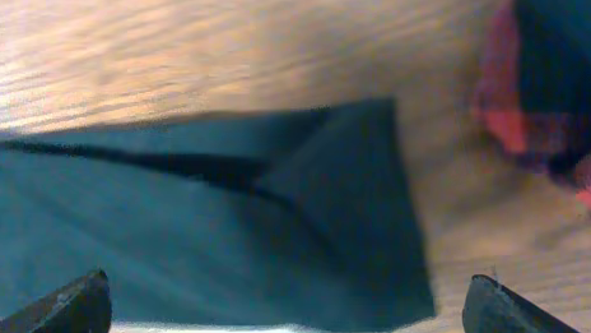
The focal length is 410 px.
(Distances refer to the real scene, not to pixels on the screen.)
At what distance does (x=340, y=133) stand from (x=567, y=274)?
96 millimetres

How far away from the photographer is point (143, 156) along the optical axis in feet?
0.603

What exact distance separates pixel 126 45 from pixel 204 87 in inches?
1.86

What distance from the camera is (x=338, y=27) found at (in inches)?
6.95

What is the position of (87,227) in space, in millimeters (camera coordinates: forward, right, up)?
(182, -93, -27)

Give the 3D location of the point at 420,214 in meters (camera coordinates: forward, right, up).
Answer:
(0.160, 0.048, -0.018)

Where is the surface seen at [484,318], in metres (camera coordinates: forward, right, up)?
(0.089, 0.040, -0.032)

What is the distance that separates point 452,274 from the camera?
0.155 metres

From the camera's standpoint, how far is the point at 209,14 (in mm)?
189

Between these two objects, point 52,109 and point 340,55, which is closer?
point 340,55

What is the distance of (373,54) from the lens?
0.172 m

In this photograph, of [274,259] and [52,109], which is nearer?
[274,259]

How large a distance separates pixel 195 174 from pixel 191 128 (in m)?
0.021

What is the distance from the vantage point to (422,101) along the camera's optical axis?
166 mm

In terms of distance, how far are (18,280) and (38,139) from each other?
0.214 feet

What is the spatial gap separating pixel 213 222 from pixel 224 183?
0.017 metres

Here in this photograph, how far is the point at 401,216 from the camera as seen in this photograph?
16.1cm

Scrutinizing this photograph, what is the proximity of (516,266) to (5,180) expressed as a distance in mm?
224

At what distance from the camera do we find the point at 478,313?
92 mm

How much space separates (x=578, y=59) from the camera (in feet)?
0.380
